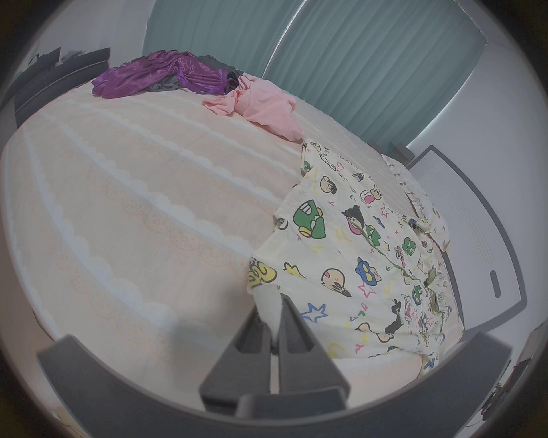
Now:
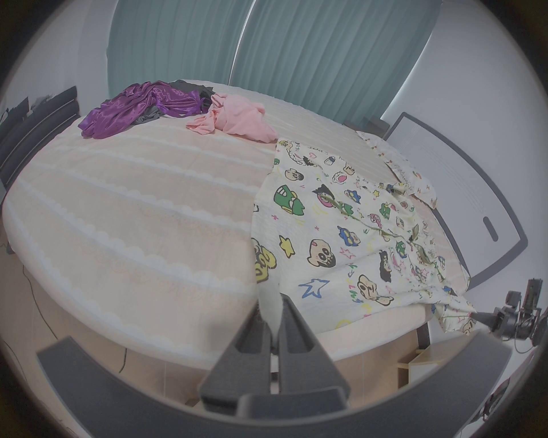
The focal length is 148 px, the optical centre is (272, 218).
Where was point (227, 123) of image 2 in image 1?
[250, 108]
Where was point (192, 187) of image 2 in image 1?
[181, 172]
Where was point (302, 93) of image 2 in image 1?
[334, 103]
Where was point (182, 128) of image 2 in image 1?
[197, 104]
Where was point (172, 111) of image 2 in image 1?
[193, 85]
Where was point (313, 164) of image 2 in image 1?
[340, 175]
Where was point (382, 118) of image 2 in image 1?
[408, 146]
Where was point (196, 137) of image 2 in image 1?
[210, 115]
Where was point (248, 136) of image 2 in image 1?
[270, 128]
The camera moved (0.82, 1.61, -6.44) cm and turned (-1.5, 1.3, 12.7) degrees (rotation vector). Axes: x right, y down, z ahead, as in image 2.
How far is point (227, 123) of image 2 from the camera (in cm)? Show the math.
Match in image 1: (250, 108)
Lens distortion: too large to triangulate
Depth by eye ≈ 32.0 cm
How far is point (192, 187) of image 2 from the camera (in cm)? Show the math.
Match in image 1: (181, 172)
Lens distortion: too large to triangulate
Depth by eye ≈ 20.3 cm
